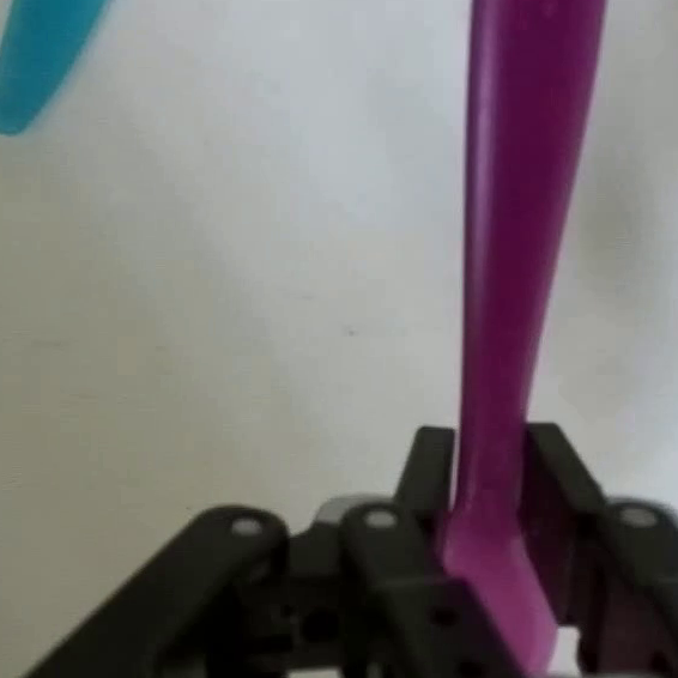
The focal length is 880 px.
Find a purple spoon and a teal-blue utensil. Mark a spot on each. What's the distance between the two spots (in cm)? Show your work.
Purple spoon: at (531, 144), depth ≈ 12.5 cm
Teal-blue utensil: at (47, 43), depth ≈ 22.1 cm
Offset across the image ≈ 11.1 cm
Depth offset = 22.1 − 12.5 = 9.6 cm
Distance = √(offset across the image² + depth offset²) = √(11.1² + 9.6²) = 14.7 cm
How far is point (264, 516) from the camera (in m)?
0.124
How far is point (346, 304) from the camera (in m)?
0.248
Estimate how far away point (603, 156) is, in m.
0.228
